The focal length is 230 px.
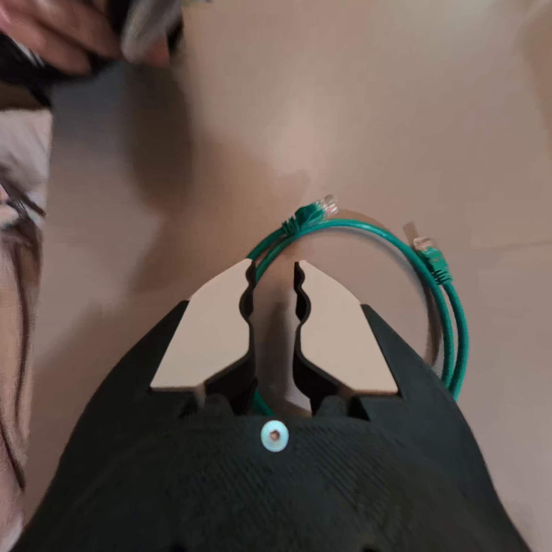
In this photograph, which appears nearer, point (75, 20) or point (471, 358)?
point (75, 20)

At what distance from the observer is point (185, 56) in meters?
0.187

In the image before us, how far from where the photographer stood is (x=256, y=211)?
176 millimetres

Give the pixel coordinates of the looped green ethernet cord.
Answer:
(380, 232)

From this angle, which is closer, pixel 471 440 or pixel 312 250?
pixel 471 440

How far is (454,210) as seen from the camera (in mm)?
207

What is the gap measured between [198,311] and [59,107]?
19.5 centimetres

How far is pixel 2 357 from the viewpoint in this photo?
0.188 metres

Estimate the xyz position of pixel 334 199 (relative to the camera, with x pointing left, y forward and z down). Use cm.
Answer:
(-4.7, 18.9, -6.2)

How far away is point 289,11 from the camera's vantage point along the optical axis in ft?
0.693

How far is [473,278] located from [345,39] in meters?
0.248

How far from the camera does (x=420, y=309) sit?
0.608ft

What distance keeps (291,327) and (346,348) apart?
0.092 meters

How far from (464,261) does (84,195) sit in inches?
11.77

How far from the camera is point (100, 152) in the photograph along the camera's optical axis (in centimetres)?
16.4

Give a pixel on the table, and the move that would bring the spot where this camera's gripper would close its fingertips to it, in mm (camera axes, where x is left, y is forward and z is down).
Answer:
(358, 119), offset (-74, 60, -132)

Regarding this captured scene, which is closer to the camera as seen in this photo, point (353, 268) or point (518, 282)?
point (353, 268)

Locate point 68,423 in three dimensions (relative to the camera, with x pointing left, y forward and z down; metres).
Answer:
(0.121, 0.135, 0.086)

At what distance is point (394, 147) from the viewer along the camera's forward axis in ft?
0.681
